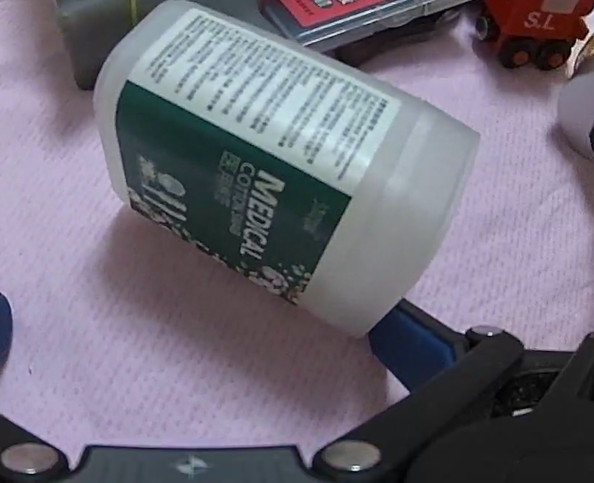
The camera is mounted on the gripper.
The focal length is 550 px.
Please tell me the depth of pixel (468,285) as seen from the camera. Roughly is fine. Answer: 17 cm
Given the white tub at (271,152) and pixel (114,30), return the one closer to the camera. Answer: the white tub at (271,152)
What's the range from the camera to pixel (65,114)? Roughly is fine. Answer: 17 cm
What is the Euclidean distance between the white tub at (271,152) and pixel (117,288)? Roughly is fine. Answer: 7 cm
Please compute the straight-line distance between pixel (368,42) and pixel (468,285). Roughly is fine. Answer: 10 cm
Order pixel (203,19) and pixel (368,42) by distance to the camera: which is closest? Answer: pixel (203,19)
